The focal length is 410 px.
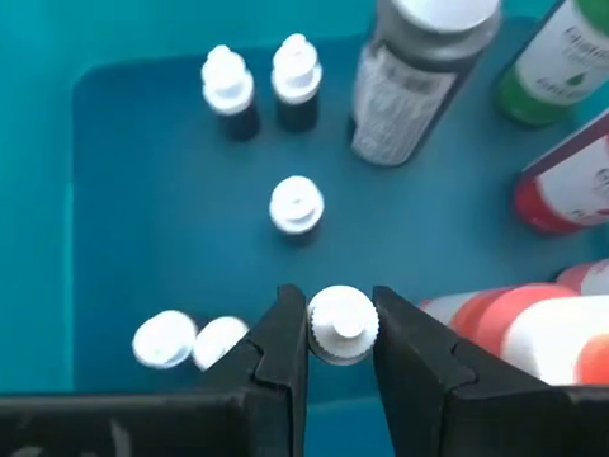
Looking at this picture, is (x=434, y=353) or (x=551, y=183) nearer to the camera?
(x=434, y=353)

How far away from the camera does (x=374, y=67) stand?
4.85 inches

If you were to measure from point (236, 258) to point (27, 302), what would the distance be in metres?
0.08

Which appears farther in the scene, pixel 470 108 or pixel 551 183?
pixel 470 108

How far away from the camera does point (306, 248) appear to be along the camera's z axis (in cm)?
17.4

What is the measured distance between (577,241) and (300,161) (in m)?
0.12

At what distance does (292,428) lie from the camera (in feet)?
0.22

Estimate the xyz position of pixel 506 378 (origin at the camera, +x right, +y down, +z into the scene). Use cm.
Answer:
(3.0, 2.2, 6.1)

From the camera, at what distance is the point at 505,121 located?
0.609ft

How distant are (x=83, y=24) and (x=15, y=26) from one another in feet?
0.07

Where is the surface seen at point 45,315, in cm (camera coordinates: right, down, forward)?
(-9.8, 3.3, 15.2)

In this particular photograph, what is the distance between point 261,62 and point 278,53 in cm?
4.5

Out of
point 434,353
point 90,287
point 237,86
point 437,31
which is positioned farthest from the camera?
point 90,287

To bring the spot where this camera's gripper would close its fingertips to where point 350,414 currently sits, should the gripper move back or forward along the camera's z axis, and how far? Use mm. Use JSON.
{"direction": "forward", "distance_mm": 49}

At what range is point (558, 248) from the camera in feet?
0.57

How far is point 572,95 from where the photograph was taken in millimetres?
156

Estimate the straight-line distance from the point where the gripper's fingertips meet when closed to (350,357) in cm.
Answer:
2.2

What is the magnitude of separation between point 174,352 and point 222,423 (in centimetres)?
9.5

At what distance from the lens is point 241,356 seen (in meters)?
0.07

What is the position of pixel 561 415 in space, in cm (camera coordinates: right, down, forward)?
(2.4, 1.7, 3.8)

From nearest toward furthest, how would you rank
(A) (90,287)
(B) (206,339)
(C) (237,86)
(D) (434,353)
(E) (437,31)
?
(D) (434,353), (E) (437,31), (B) (206,339), (C) (237,86), (A) (90,287)

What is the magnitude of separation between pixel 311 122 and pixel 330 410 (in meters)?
0.12

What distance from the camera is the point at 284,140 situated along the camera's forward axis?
0.607 ft

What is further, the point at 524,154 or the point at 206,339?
the point at 524,154

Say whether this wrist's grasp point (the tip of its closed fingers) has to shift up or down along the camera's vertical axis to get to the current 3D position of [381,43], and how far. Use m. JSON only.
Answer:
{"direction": "up", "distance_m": 0.071}

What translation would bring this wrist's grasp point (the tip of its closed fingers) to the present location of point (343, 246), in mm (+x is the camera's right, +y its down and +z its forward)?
(7, -12, 65)

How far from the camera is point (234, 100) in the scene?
0.506 ft
